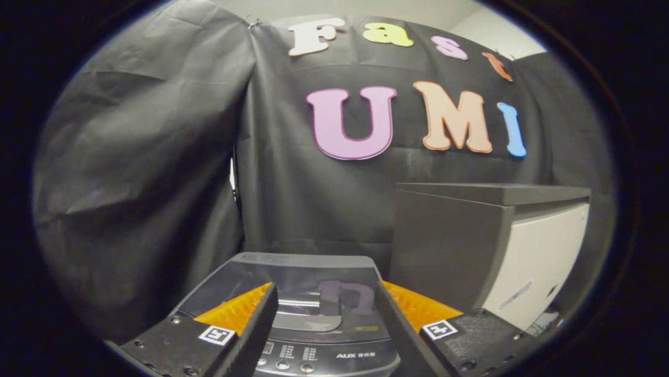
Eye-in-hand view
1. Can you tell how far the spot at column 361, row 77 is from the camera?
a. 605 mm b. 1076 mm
a
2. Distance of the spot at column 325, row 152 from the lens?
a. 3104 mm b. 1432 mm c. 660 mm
c
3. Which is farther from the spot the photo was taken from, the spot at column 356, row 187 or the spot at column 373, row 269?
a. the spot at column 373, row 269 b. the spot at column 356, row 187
b
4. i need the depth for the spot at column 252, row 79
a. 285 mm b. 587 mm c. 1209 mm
b
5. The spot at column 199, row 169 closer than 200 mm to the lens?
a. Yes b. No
b
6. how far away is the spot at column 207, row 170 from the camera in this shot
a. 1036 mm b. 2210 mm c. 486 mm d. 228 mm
c
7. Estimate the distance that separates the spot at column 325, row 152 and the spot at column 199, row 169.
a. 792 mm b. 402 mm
b
